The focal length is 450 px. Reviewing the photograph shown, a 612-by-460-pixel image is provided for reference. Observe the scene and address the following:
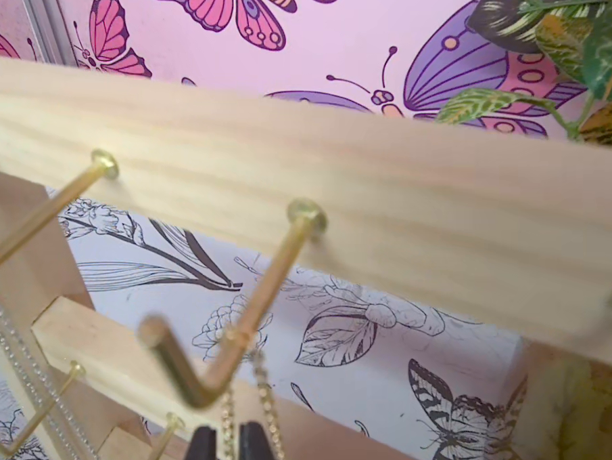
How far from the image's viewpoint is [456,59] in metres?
0.374

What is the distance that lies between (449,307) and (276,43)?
40.9cm

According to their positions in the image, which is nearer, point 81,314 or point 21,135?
point 21,135

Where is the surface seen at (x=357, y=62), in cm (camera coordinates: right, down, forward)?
(4.3, -14.0, 41.0)

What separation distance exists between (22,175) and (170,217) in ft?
0.130

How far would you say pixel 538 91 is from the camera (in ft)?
1.192

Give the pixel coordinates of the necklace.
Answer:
[262,381]

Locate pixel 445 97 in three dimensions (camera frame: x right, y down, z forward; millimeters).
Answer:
(111, -103, 395)

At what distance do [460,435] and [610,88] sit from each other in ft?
0.704

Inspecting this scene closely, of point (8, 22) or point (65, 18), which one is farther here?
point (65, 18)

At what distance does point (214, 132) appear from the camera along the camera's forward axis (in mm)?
68

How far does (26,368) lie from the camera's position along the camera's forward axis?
5.74 inches

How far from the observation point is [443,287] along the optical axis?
0.224 ft

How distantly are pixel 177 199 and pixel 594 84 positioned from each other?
0.174 meters

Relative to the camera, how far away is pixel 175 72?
0.514m

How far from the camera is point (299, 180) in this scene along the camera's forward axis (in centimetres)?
6.6

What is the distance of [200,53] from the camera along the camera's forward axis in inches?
18.93
